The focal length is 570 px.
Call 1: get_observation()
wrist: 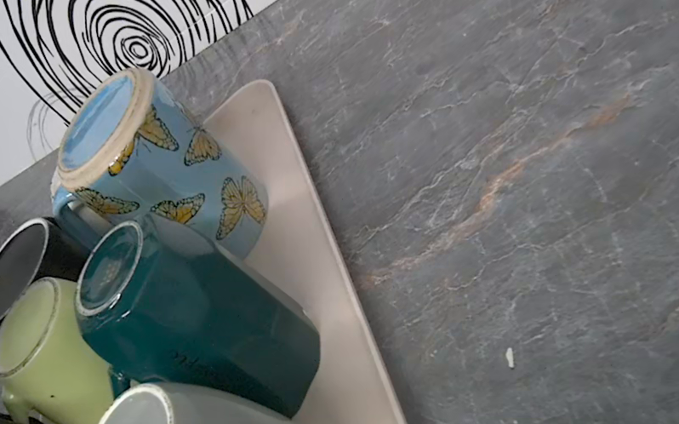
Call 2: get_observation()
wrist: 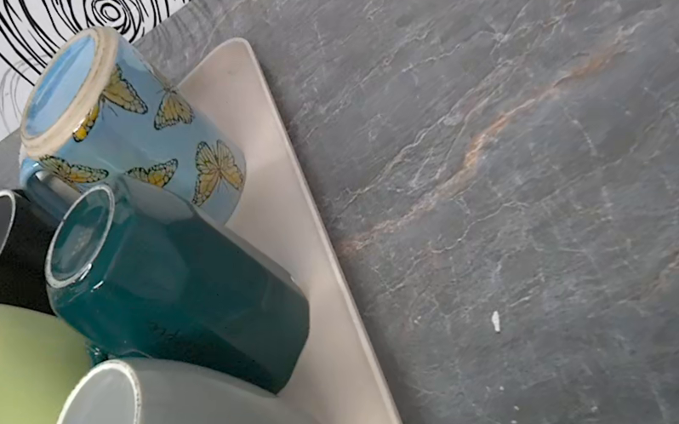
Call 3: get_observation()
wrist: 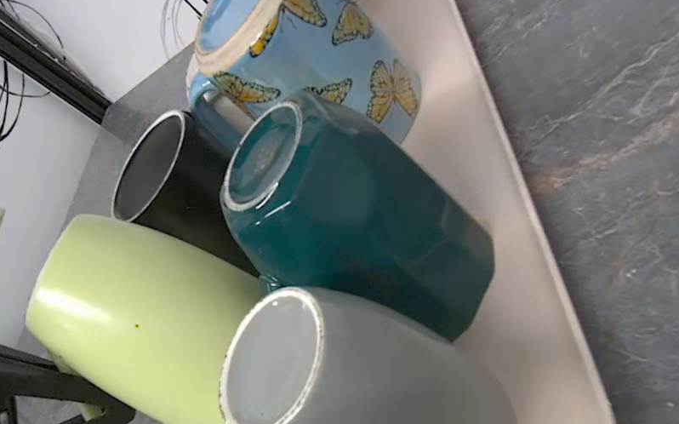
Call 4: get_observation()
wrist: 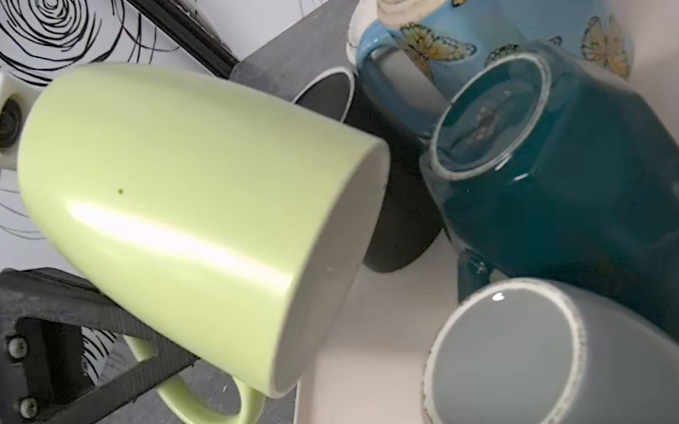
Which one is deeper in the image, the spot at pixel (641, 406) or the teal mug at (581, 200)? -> the teal mug at (581, 200)
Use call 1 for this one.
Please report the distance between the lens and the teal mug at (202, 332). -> 0.244 meters
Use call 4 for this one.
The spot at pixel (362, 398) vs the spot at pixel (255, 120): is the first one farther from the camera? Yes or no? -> yes
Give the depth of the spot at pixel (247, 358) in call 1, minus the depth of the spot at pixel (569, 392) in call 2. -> 0.045 meters
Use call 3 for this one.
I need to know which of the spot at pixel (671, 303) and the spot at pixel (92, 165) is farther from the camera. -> the spot at pixel (92, 165)
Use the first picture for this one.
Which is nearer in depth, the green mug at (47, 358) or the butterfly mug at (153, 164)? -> the green mug
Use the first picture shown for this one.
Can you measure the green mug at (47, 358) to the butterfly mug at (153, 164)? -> 0.119 meters
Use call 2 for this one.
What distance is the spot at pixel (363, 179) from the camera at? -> 0.330 meters
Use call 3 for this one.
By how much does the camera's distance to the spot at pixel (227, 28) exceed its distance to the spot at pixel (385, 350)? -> 0.135 meters
